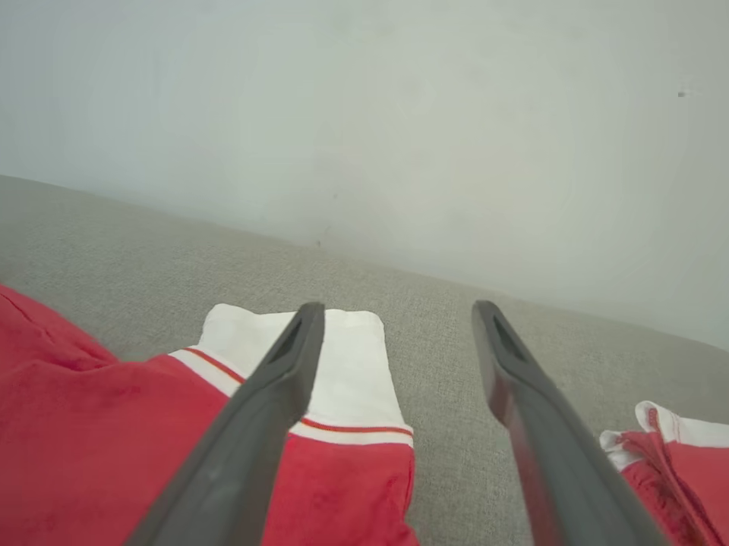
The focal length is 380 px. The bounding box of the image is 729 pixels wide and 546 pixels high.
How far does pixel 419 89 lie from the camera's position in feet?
1.392

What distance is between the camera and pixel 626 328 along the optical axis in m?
0.337

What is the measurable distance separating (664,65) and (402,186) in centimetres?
31.1

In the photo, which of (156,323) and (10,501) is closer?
(10,501)

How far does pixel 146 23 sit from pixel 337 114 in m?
0.271

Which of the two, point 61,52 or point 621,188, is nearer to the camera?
point 621,188

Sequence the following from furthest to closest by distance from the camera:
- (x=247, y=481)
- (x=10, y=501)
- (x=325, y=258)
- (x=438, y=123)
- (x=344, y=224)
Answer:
1. (x=344, y=224)
2. (x=438, y=123)
3. (x=325, y=258)
4. (x=10, y=501)
5. (x=247, y=481)

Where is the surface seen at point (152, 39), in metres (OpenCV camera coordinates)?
(-0.273, -0.301, 0.501)

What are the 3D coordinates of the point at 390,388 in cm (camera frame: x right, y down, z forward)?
(1.7, 7.4, 23.8)

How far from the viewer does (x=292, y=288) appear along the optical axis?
32.3 centimetres

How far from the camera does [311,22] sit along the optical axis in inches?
16.80

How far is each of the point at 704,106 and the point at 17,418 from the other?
0.597 meters

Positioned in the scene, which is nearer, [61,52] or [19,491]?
[19,491]

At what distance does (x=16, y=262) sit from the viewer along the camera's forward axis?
323 mm

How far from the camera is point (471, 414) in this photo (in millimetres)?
231

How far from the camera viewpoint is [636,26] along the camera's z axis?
327 millimetres

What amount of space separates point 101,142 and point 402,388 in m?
0.630

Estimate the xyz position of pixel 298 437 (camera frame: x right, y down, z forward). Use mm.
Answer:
(-34, 87, 203)

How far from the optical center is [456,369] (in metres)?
0.260

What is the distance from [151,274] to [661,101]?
1.687ft

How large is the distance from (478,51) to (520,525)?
1.390 ft

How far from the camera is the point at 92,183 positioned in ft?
2.163

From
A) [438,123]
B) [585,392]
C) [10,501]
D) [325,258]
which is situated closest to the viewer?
[10,501]
